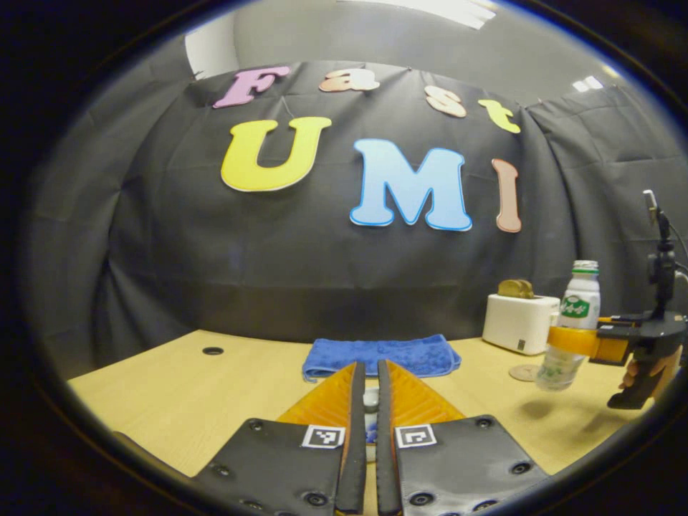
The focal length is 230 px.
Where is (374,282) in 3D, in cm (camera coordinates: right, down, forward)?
(8.0, 7.5, 60.0)

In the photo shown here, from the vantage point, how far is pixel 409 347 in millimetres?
507

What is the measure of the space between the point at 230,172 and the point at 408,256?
0.622m

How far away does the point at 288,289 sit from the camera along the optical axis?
602 mm

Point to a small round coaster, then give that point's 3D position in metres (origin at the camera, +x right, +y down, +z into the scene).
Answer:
[524,372], at (0.377, 0.278, 0.314)

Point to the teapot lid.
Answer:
(371, 396)

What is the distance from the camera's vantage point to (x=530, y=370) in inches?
12.21

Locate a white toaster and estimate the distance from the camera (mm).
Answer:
(522, 323), 425 mm

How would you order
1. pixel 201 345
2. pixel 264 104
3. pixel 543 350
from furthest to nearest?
pixel 264 104
pixel 201 345
pixel 543 350

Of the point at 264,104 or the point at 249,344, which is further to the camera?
the point at 264,104

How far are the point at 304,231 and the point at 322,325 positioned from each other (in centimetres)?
29.5

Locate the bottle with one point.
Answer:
(580, 304)

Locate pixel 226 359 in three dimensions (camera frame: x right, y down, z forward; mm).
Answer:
(-290, 270, 449)

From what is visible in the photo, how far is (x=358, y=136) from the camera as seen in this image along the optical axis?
65.2 centimetres

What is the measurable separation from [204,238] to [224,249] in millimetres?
85

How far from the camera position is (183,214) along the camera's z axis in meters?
0.596

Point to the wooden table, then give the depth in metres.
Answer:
(194, 386), 0.293 metres

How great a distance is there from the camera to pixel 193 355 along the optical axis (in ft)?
1.426

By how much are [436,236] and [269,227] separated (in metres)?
0.472

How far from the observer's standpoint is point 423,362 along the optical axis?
42.3 centimetres

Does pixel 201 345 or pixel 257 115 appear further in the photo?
pixel 257 115

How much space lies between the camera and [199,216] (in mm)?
602
